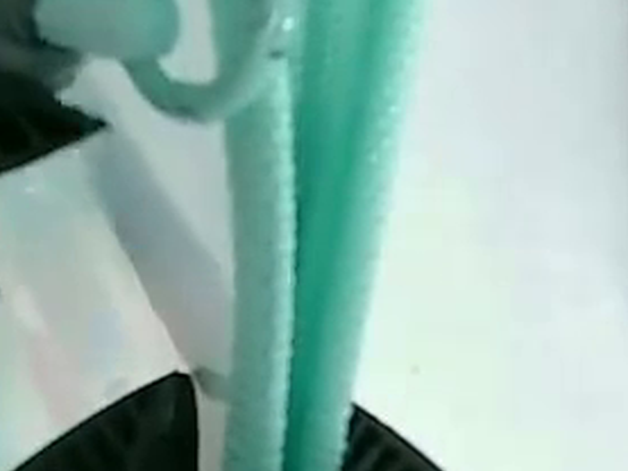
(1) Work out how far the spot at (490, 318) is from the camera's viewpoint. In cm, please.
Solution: around 40.2cm
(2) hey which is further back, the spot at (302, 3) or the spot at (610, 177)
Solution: the spot at (610, 177)
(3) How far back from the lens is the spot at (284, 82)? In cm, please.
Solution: around 10.0cm
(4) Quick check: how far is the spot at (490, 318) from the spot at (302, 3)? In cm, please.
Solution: around 31.2cm
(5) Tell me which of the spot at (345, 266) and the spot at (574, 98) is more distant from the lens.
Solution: the spot at (574, 98)
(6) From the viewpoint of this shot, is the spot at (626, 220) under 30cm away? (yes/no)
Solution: no
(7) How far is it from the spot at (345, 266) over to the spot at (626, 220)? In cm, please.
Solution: around 37.1cm
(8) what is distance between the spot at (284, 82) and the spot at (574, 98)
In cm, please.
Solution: around 35.5cm
